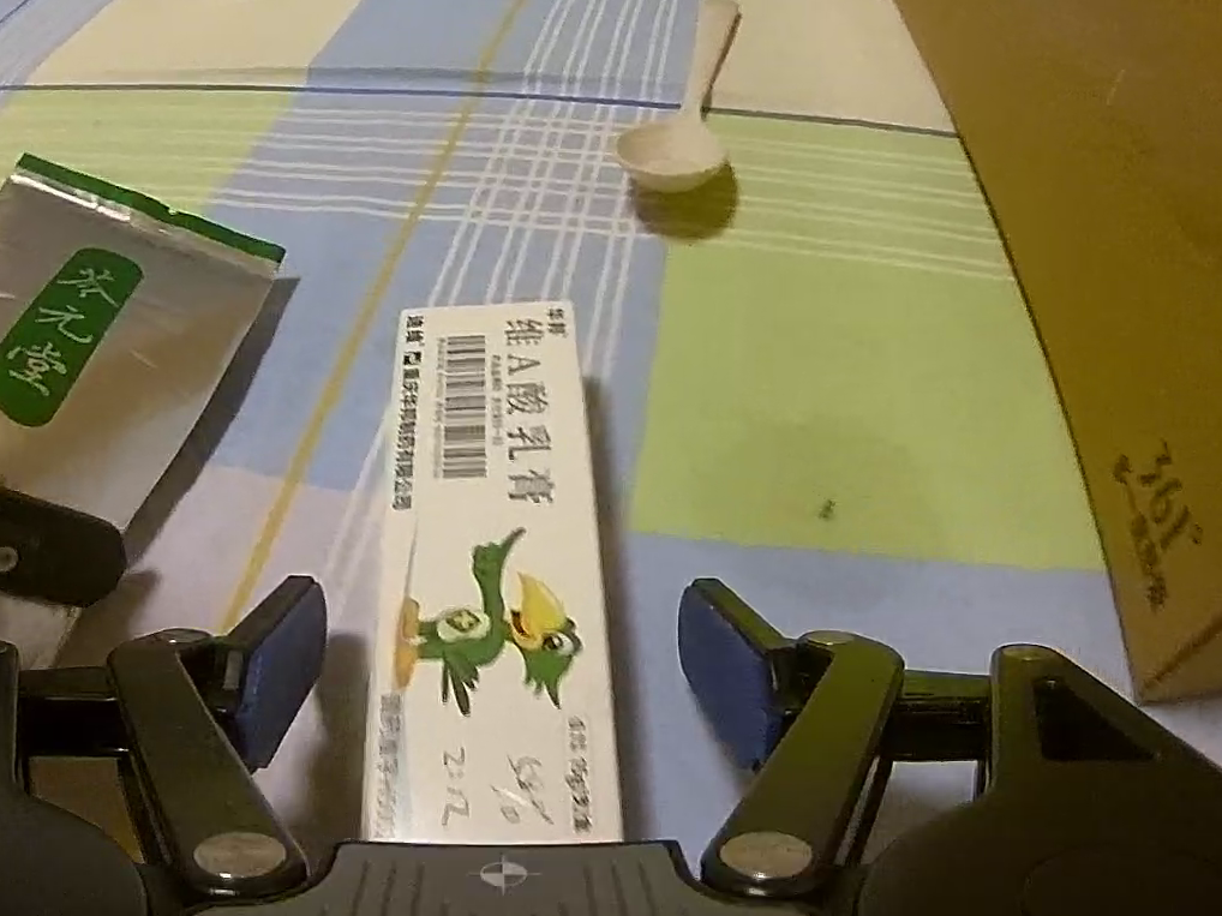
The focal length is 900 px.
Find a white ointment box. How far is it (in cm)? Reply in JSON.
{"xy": [505, 513], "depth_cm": 15.8}
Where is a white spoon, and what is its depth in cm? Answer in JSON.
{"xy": [680, 141], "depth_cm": 27.2}
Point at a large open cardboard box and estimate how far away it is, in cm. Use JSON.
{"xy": [1166, 213], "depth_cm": 14.3}
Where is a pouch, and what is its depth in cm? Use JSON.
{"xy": [85, 333], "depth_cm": 18.8}
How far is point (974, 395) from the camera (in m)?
0.203
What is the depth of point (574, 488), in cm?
16.2
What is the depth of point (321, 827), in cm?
14.5
